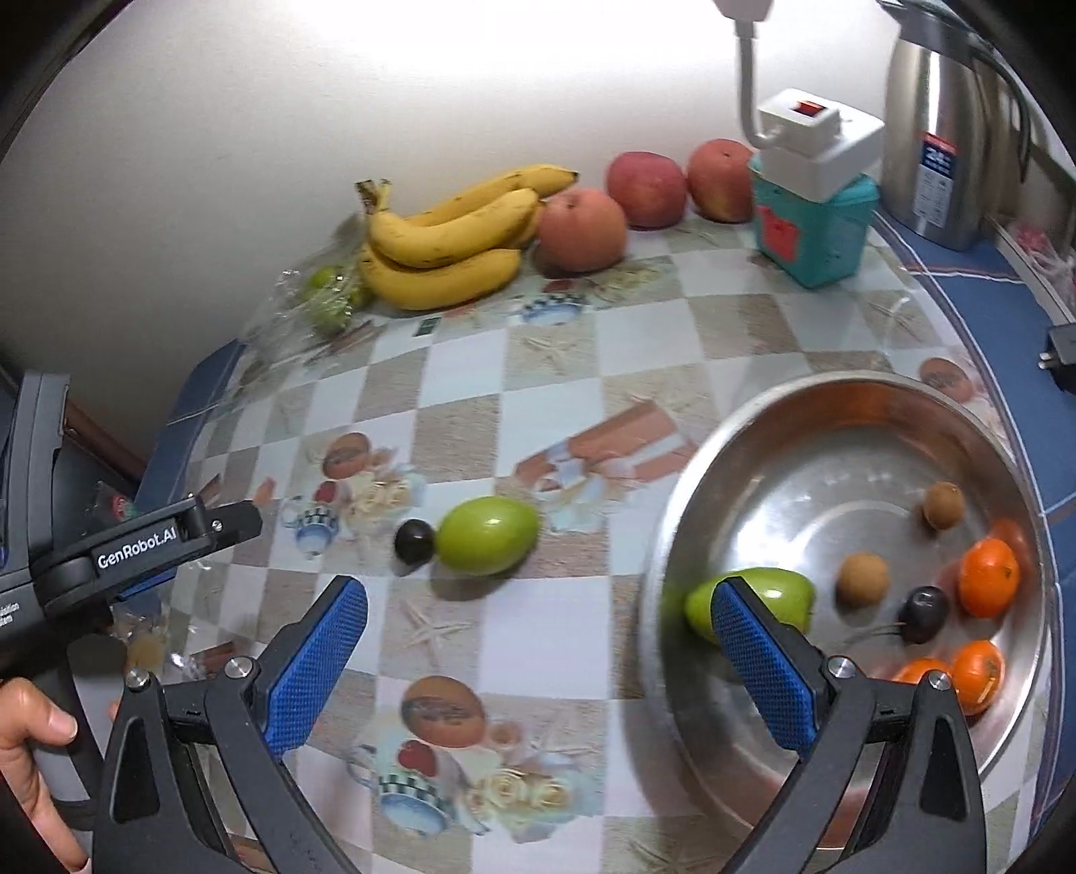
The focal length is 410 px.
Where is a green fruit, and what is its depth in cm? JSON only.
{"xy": [483, 535], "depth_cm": 19.3}
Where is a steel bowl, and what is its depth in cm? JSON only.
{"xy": [820, 471], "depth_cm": 18.0}
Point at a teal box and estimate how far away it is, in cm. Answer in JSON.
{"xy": [816, 241], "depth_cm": 19.9}
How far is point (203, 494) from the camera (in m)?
0.36
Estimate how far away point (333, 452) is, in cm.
30.7
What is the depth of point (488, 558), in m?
0.19
